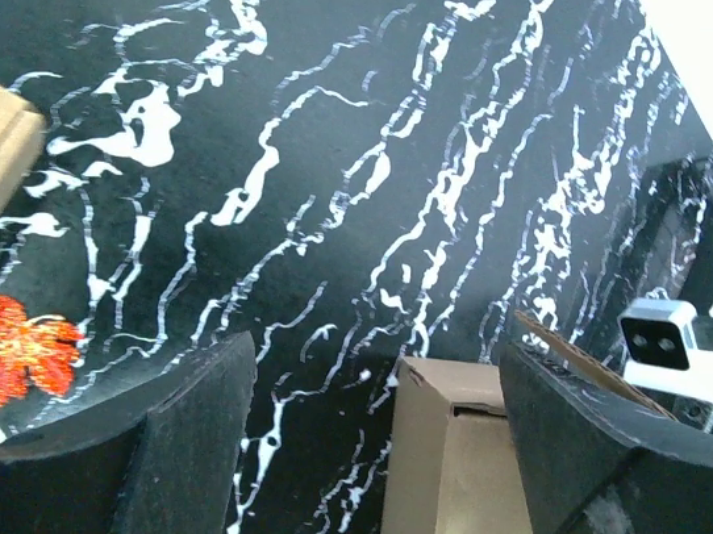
the cardboard located at (3, 128) ahead of fingertips along the tool axis: 5.5 centimeters
the glittery red leaf located at (34, 349) horizontal offset from tool tip: left: 14.2 centimeters
L/R offset from the fingertips to the cardboard located at (3, 128): left: 11.7 centimeters
